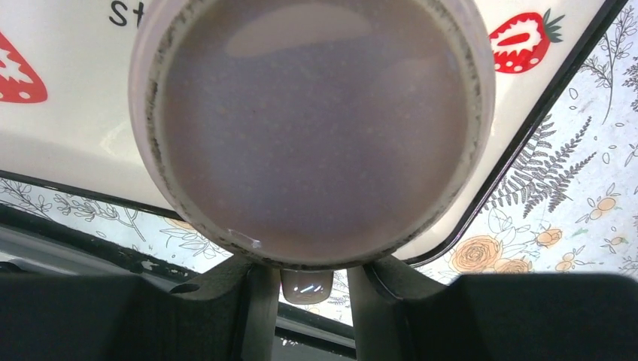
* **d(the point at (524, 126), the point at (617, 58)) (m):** 0.065
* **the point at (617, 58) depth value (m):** 0.183
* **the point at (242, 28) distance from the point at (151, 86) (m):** 0.024
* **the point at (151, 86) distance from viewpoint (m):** 0.070
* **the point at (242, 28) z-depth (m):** 0.066
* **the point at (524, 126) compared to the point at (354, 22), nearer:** point at (354, 22)
